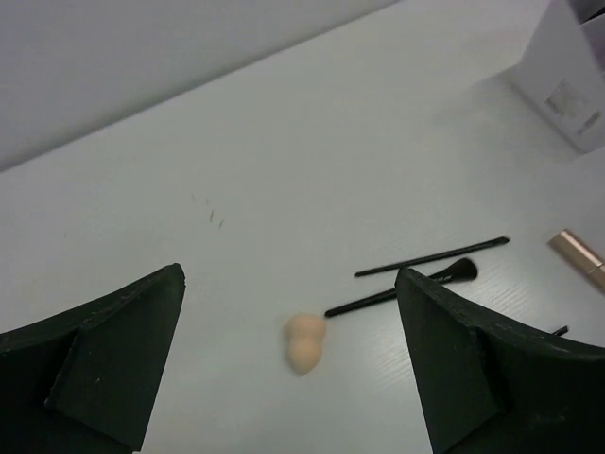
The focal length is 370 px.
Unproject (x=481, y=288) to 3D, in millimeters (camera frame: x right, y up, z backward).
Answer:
(189, -65, -397)

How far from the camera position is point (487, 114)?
19.19 inches

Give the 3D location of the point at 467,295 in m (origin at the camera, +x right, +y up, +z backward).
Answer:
(0.173, -0.073, -0.395)

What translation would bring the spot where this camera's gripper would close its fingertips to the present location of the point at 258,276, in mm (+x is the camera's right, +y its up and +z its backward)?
(-48, -38, -276)

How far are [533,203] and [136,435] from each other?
0.460 meters

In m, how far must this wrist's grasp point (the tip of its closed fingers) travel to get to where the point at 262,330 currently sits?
0.271

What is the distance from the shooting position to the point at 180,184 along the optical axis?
487mm

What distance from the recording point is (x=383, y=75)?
0.531 meters

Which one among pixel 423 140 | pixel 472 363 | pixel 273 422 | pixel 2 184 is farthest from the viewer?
pixel 2 184

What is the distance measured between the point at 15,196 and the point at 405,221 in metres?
0.523

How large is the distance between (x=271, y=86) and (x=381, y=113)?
0.166 meters

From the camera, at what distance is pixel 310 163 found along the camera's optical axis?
482 millimetres

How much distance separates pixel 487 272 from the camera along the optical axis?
40.3 centimetres

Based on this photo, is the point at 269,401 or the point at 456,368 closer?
the point at 456,368

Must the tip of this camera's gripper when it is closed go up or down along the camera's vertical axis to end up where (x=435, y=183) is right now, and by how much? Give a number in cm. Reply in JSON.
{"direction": "up", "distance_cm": 7.3}

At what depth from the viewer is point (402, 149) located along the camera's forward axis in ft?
1.565

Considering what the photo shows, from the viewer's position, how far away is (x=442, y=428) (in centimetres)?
10.1

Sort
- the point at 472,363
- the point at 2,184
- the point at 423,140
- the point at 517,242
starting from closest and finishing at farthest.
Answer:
the point at 472,363 → the point at 517,242 → the point at 423,140 → the point at 2,184

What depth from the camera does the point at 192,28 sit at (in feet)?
1.593

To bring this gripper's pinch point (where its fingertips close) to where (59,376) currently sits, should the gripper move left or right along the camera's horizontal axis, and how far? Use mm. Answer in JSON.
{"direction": "left", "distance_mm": 44}

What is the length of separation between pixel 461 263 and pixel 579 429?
0.371m

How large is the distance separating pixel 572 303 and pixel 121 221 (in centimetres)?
52.9

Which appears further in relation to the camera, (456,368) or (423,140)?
(423,140)

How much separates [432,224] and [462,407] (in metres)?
0.363

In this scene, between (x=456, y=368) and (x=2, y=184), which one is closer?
(x=456, y=368)

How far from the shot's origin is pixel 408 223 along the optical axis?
43.5 centimetres

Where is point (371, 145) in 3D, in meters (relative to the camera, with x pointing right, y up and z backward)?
(0.086, 0.107, -0.484)
